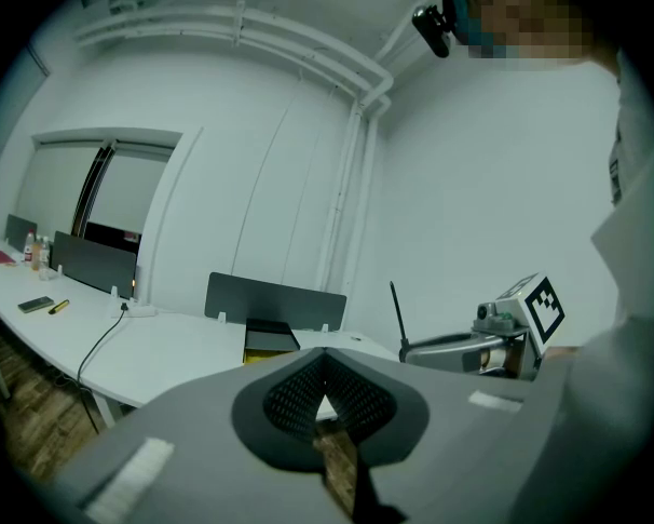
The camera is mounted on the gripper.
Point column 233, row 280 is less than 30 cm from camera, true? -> no
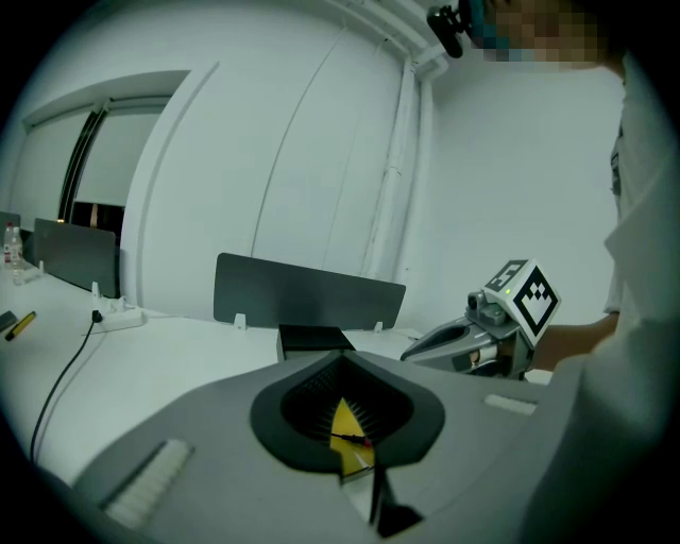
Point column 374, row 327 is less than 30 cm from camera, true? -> no
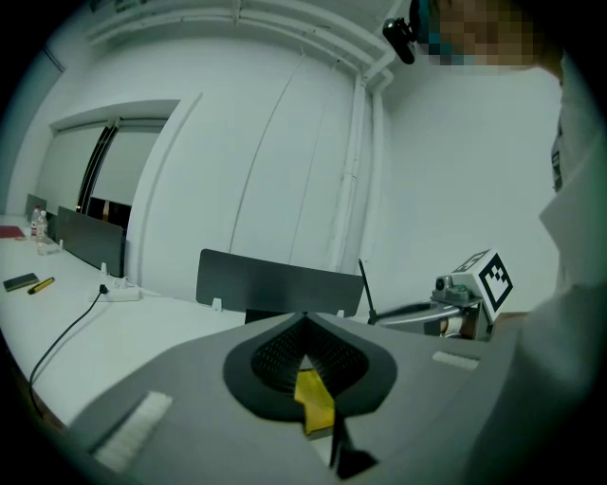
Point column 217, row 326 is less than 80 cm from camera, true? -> yes
